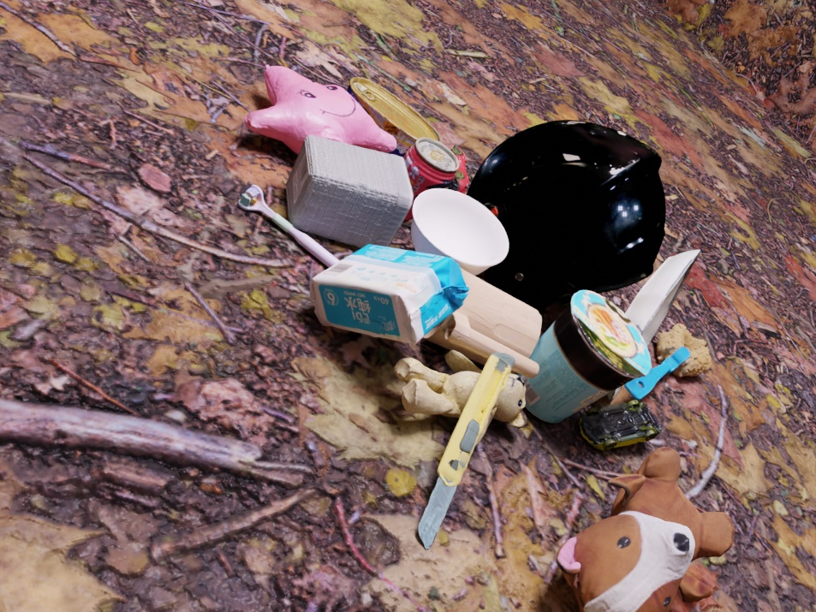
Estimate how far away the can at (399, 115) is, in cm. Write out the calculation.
Endpoints: (354, 76), (410, 145)
Real size ≈ 12.2 cm
Size in pixels = √((410 - 354)² + (145 - 76)²) = 89 px
Focal length ≈ 790 px
Depth = focal length · real size / size in pixels = 790 · 12.2 / 89 = 108.3 cm
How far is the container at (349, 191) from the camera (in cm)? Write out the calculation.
Endpoints: (287, 180), (410, 208)
Real size ≈ 14.0 cm
Size in pixels = √((410 - 287)² + (208 - 180)²) = 126 px
Depth = focal length · real size / size in pixels = 790 · 14.0 / 126 = 87.8 cm
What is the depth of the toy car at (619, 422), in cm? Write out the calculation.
Endpoints: (581, 434), (653, 417)
Real size ≈ 8.4 cm
Size in pixels = √((653 - 581)² + (434 - 417)²) = 74 px
Depth = focal length · real size / size in pixels = 790 · 8.4 / 74 = 89.7 cm
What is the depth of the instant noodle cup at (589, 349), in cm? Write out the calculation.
Endpoints: (526, 408), (646, 342)
Real size ≈ 14.6 cm
Size in pixels = √((646 - 526)² + (408 - 342)²) = 137 px
Depth = focal length · real size / size in pixels = 790 · 14.6 / 137 = 84.2 cm
